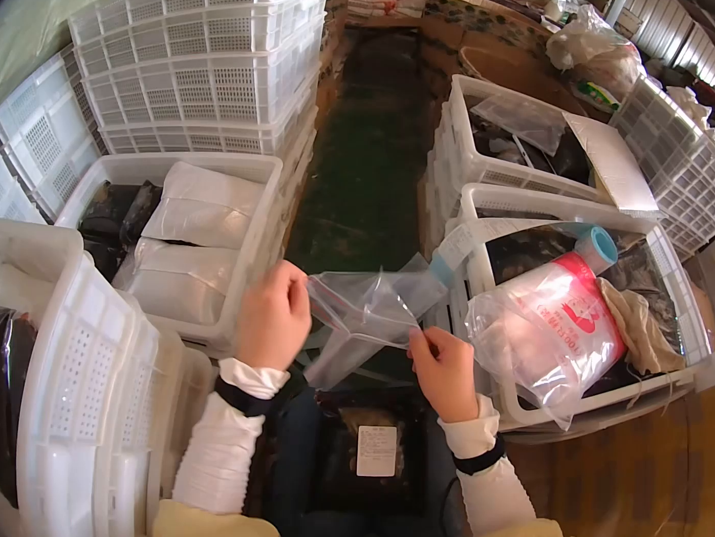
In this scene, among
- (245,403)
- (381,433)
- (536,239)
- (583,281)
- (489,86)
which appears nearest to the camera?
(245,403)

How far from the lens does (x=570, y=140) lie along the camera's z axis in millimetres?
618

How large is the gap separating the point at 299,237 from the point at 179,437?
2.777ft

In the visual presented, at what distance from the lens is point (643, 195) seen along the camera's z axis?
0.570 meters

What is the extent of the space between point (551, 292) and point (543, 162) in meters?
0.402

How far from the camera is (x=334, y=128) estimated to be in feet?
4.822

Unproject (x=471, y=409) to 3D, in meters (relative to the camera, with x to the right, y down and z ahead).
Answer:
(0.116, 0.147, 0.289)

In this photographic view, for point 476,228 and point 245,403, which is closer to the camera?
point 245,403

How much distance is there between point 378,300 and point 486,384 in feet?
0.688

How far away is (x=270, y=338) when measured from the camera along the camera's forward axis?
278 millimetres

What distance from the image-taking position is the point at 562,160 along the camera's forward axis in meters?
0.614

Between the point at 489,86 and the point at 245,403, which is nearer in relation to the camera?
the point at 245,403

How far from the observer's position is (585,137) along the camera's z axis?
1.944 ft

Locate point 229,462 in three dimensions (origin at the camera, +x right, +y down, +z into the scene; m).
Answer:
(-0.132, 0.186, 0.248)

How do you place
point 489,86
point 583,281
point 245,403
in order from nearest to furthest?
point 245,403, point 583,281, point 489,86

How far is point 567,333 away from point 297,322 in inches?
12.73

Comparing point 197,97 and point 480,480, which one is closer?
point 480,480

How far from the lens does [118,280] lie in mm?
580

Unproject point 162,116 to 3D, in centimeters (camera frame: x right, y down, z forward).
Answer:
(-47.4, -36.0, 58.1)

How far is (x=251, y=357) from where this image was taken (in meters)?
0.282

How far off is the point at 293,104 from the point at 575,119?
72.3 cm

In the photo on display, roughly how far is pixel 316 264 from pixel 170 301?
0.562 m

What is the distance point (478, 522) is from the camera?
268 millimetres
